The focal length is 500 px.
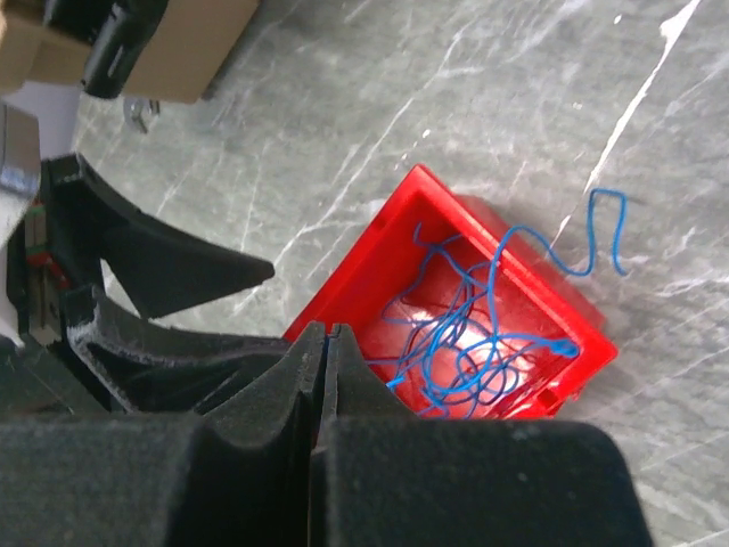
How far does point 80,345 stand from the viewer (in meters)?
0.15

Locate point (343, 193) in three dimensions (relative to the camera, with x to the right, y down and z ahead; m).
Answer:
(-0.015, -0.057, 0.352)

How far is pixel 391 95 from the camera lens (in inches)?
12.78

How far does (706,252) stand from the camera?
24.3 centimetres

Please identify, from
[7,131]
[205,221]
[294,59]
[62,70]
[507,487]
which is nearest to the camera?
[507,487]

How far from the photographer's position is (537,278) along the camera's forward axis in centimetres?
21.3

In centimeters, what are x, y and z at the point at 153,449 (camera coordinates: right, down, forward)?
(-1.4, 1.1, 3.1)

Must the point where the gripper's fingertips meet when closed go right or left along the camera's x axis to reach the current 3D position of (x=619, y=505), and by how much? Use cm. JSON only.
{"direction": "right", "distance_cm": 2.6}

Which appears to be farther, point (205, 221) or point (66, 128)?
point (66, 128)

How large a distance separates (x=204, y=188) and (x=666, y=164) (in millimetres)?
345

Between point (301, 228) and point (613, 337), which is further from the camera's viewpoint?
point (301, 228)

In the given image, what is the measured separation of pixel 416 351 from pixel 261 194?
0.18 metres

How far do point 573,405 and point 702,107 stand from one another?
16.5 centimetres

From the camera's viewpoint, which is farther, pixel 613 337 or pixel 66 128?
pixel 66 128

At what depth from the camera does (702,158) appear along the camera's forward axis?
0.24m

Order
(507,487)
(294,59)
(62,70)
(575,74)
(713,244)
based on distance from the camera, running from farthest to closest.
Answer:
(294,59) > (62,70) > (575,74) > (713,244) > (507,487)

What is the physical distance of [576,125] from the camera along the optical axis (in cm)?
26.8

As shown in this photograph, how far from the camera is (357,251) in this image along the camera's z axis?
0.26 m

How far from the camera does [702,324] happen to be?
0.25m

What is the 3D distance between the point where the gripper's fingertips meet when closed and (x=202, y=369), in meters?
0.09

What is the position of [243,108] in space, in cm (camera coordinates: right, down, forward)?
(-9.9, -13.3, 39.6)

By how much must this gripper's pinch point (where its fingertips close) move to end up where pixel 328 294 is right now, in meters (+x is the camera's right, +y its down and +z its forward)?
(-0.009, -0.007, 0.113)

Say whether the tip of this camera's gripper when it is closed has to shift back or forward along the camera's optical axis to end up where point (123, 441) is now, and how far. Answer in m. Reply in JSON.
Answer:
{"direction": "back", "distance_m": 0.117}

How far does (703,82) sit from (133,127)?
0.46 metres

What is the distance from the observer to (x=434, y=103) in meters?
0.31

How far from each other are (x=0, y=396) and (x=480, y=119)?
0.27 meters

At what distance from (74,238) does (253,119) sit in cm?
22.0
